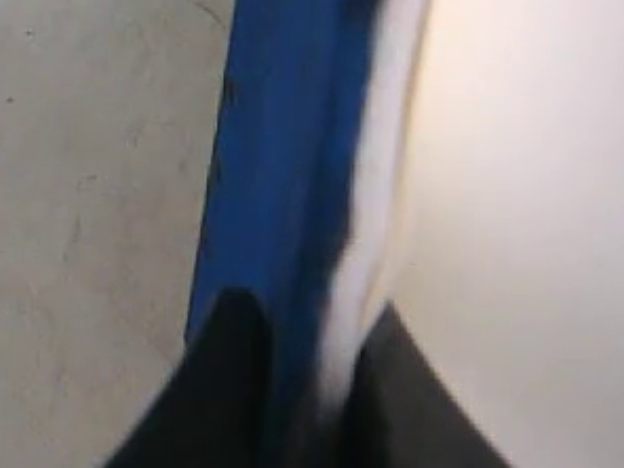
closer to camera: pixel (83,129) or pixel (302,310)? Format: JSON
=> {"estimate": "pixel (302,310)"}
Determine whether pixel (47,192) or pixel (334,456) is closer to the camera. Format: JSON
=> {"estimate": "pixel (334,456)"}
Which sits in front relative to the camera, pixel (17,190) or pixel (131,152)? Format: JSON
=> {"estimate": "pixel (131,152)"}
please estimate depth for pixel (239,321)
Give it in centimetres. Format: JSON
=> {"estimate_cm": 10.8}
